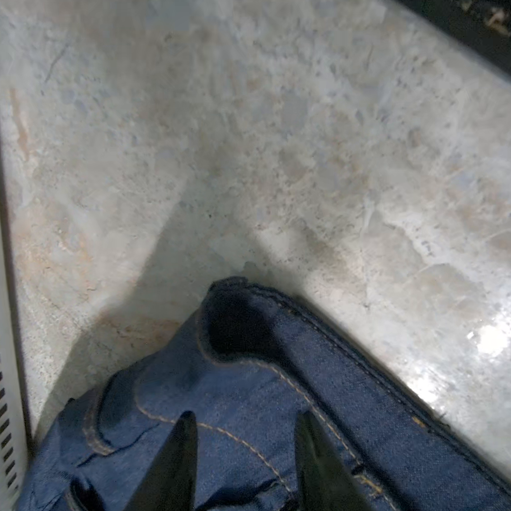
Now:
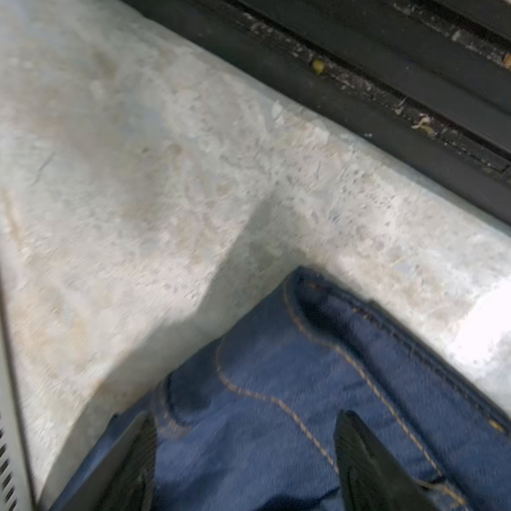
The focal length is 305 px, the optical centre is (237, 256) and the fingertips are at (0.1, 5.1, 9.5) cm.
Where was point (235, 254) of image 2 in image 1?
[261, 164]
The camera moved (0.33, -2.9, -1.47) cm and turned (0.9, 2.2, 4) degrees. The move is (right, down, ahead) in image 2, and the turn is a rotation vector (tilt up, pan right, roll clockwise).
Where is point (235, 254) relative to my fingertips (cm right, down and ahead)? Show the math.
In image 1: (261, 164)
Lens distortion: small
With the camera's turn undone = (261, 164) rotated by (-0.9, -2.2, -4) degrees = (243, 168)
Shift in y = 168 - 254 = -86 px
Pixels from centre = 168 - 256 = -88 px
Depth = (focal length * move down - pixels from centre * move ahead) / shift = (305 * (-2.9) - (-88) * (-1.47)) / (-86) = (-884.5 - 129.36) / (-86) = -1013.86 / (-86) = 11.8 cm
Right of the camera = (x - centre x) * depth / focal length = (235 - 237) * 11.8 / 305 = -0.1 cm
Down from the camera = (y - centre y) * depth / focal length = (254 - 256) * 11.8 / 305 = -0.1 cm
Offset = (right, down, depth) - fingertips = (-0.1, -0.1, 11.8) - (0.1, 5.1, 9.5) = (-0.2, -5.2, 2.3) cm
If I closed now, would that point be between the fingertips? no
